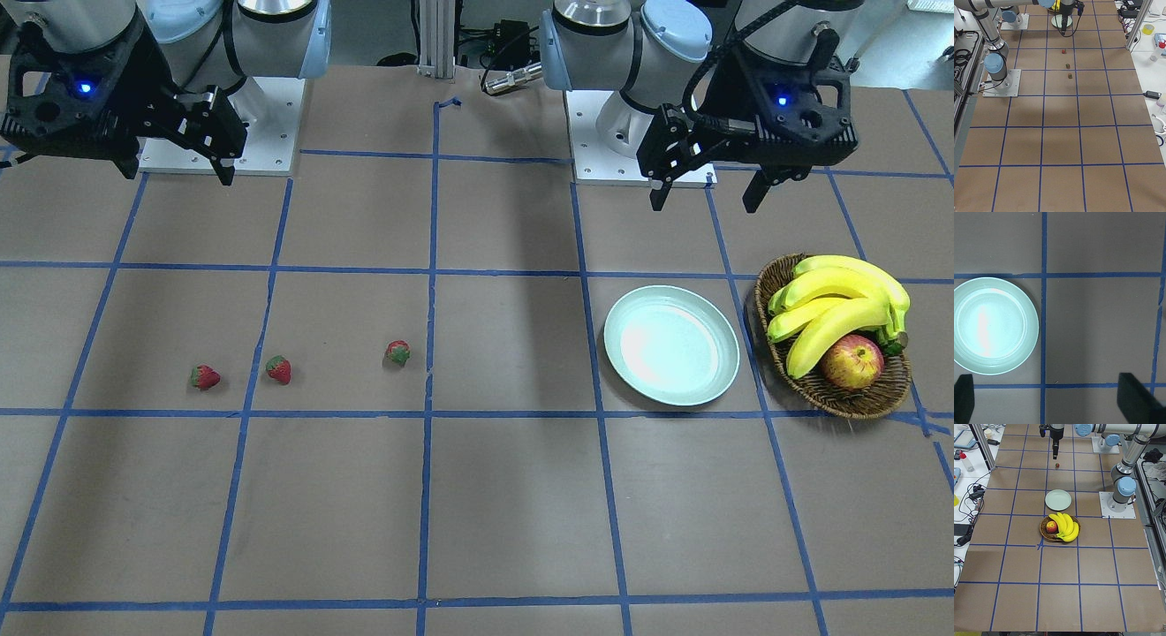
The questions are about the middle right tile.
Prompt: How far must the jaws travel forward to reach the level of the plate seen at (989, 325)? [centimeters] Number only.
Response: 33.3

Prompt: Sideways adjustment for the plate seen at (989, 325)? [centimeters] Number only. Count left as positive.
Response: +9.9

